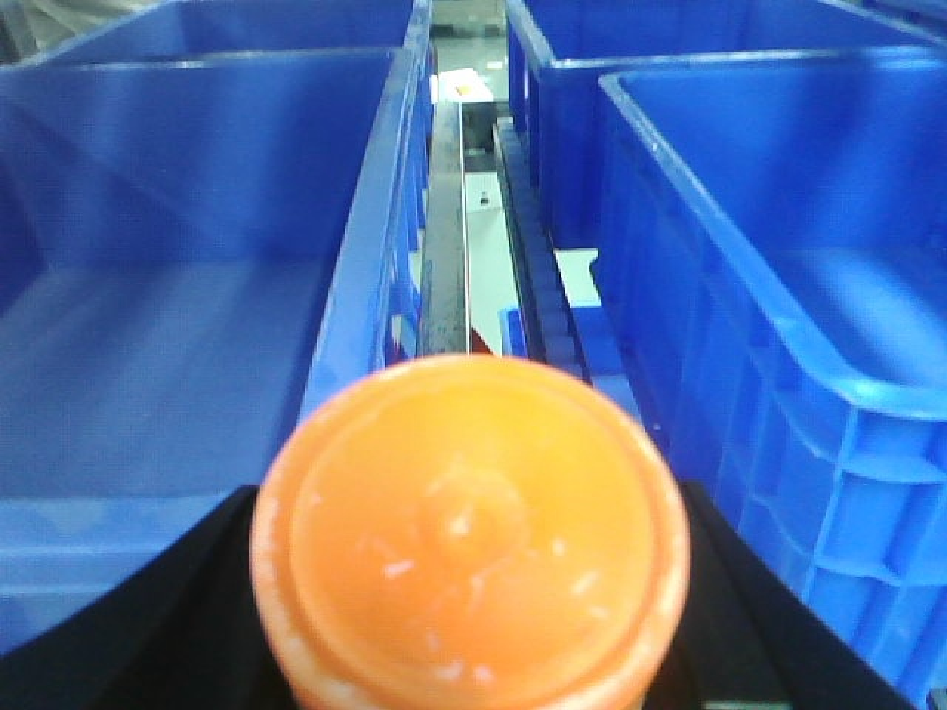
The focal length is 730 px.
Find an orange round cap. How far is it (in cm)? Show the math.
Position in the image: (472, 525)
Opposite edges: (252, 531), (687, 531)
Size in the image = 687 - 252 = 435 px
Real size ~ 4.9 cm
Depth = focal length * real size / size in the image = 730 * 4.9 / 435 = 8.2 cm
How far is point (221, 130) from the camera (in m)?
0.568
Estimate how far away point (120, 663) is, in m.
0.068
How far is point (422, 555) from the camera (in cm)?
7.9
